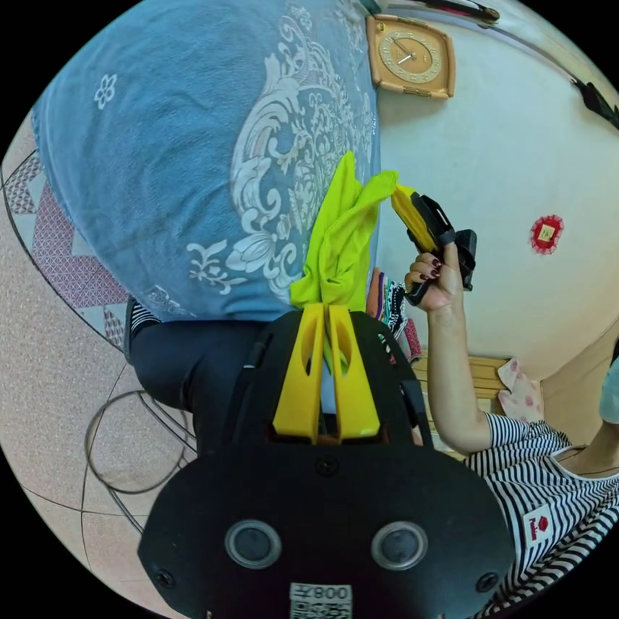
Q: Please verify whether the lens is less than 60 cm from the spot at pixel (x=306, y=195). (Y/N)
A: Y
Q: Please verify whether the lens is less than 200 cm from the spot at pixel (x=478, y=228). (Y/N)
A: Y
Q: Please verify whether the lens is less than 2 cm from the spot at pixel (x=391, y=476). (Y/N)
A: N
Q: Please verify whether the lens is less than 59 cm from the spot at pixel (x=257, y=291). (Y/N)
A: Y
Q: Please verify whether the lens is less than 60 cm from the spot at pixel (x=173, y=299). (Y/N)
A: Y
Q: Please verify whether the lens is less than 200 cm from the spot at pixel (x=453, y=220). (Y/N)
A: Y
